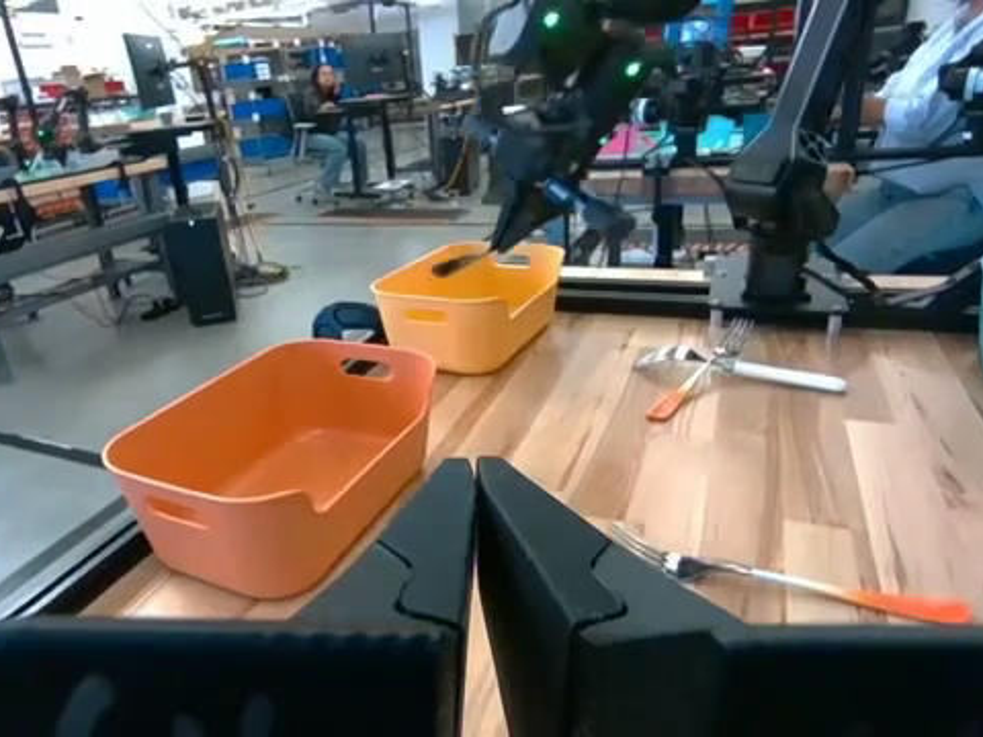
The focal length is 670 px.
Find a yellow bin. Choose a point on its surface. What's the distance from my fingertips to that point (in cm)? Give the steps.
Where the fingertips would meet: pixel (481, 489), depth ≈ 11.0 cm
Yellow bin: pixel (467, 316), depth ≈ 59.9 cm
Forward = object depth − fingertip depth = 59.9 − 11.0 = 48.9 cm
Right of the fingertips ≈ 3.3 cm
Down from the fingertips ≈ -7.1 cm
Straight-line distance = √(forward² + right² + down²) = √(48.9² + 3.3² + (-7.1)²) = 49.5 cm
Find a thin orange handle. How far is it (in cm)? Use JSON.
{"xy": [664, 410], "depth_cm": 53.0}
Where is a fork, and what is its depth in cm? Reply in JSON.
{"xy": [945, 607], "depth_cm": 32.1}
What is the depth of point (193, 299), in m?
3.536
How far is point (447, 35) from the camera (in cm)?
514.8
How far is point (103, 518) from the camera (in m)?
2.008
